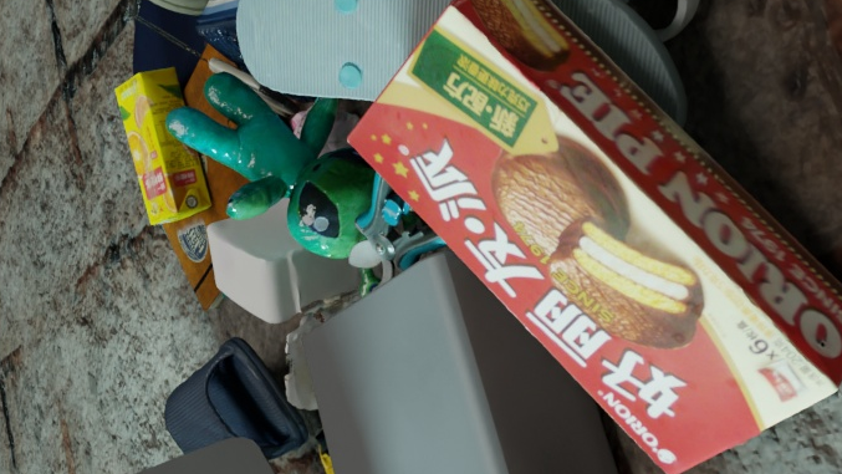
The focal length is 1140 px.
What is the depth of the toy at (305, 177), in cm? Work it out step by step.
Opposite edges: (211, 64), (377, 286)
Physical size across the line of sight ≈ 19.2 cm
Apparent size = √((377 - 211)² + (286 - 64)²) = 277 px
Depth = focal length × physical size / apparent size = 1140 × 19.2 / 277 = 79.0 cm
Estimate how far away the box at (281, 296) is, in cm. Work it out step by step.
Opposite edges: (207, 229), (318, 407)
Physical size across the line of sight ≈ 15.6 cm
Apparent size = √((318 - 207)² + (407 - 229)²) = 210 px
Depth = focal length × physical size / apparent size = 1140 × 15.6 / 210 = 84.7 cm
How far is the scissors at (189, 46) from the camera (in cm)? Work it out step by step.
Opposite edges: (133, 38), (304, 102)
Physical size across the line of sight ≈ 14.2 cm
Apparent size = √((304 - 133)² + (102 - 38)²) = 183 px
Depth = focal length × physical size / apparent size = 1140 × 14.2 / 183 = 88.5 cm
